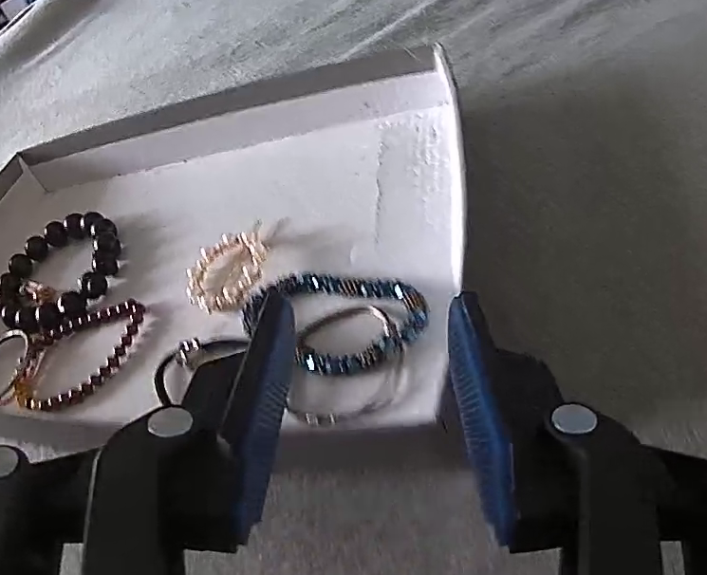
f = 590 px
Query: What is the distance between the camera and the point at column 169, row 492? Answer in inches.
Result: 2.8
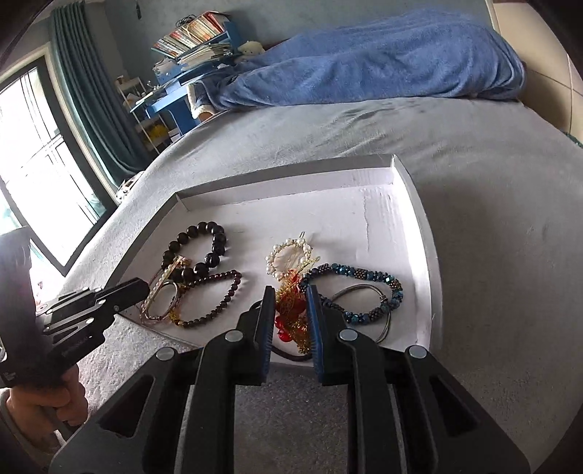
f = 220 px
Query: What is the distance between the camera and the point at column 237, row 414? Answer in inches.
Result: 4.2
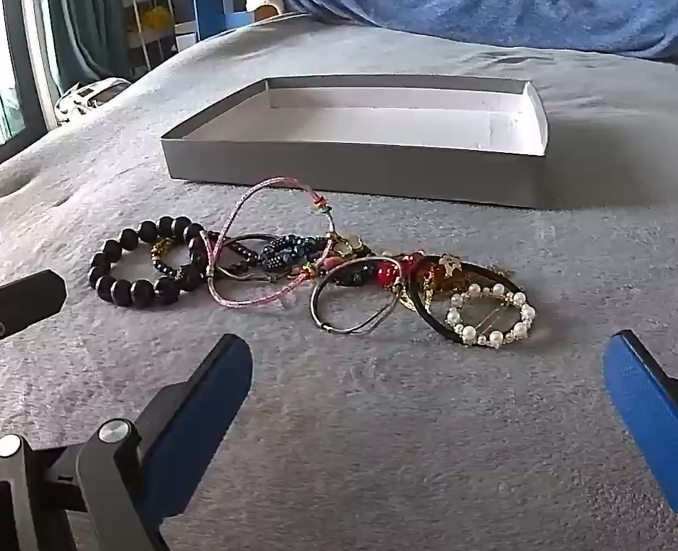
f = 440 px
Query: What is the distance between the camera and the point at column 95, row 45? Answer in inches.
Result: 64.6
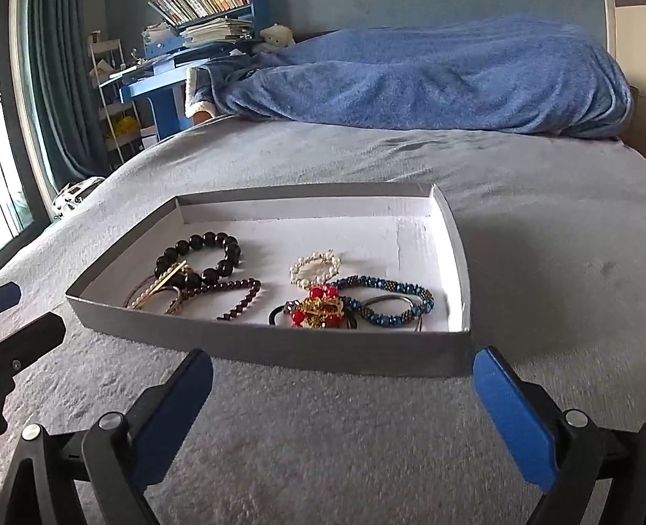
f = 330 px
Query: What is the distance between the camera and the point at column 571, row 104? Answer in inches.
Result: 22.2
